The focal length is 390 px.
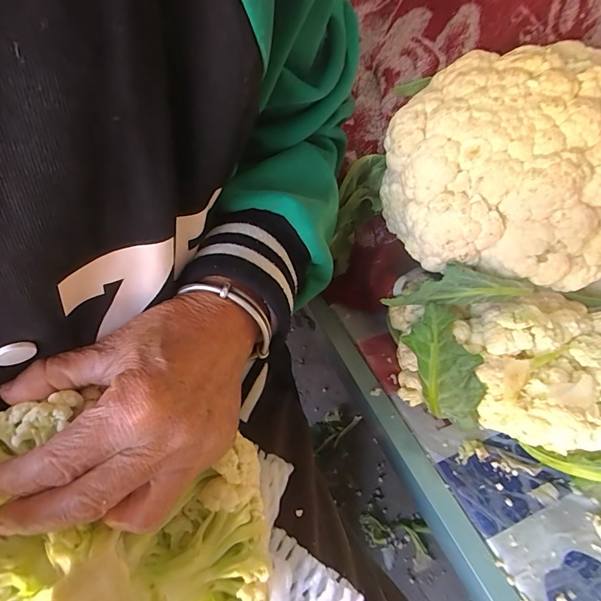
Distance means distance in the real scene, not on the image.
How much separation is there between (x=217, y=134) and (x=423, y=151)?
0.167 m

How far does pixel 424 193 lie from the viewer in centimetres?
28.7

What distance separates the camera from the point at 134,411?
0.151m

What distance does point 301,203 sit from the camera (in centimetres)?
23.8

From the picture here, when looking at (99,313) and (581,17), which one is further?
(581,17)

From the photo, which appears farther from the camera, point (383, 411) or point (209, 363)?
point (383, 411)

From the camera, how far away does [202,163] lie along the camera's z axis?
0.579ft

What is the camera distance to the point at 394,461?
358 mm

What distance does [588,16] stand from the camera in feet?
1.160

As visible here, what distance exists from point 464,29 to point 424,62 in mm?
44

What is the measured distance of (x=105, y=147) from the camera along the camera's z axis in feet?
0.442

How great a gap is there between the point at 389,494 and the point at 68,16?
2.466 ft

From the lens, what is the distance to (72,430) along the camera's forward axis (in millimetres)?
148

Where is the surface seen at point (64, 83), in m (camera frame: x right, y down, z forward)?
(-0.072, -0.066, 0.114)

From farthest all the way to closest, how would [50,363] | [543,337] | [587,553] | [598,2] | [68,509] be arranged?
[598,2]
[587,553]
[543,337]
[50,363]
[68,509]

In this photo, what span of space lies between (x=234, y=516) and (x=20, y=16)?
230 mm

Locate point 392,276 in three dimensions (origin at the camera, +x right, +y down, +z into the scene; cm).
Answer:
(8.2, -2.1, 37.3)

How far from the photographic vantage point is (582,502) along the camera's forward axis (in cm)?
33.5

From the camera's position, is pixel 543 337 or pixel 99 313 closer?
pixel 99 313

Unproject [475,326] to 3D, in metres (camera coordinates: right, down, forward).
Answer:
(0.121, 0.019, 0.291)

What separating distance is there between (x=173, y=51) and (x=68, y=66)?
0.041 metres

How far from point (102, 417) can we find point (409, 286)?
0.280m

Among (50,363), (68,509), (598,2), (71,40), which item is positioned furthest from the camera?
(598,2)
